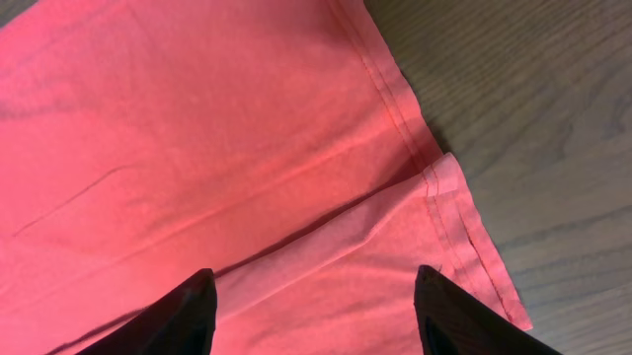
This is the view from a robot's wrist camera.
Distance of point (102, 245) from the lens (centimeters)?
~25.9 cm.
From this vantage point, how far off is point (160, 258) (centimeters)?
~25.5 cm.
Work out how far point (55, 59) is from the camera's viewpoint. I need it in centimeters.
~23.4 cm.
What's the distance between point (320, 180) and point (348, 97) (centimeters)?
~6.1 cm.
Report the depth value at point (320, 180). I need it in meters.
~0.227 m.
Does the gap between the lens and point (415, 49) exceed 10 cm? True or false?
True.
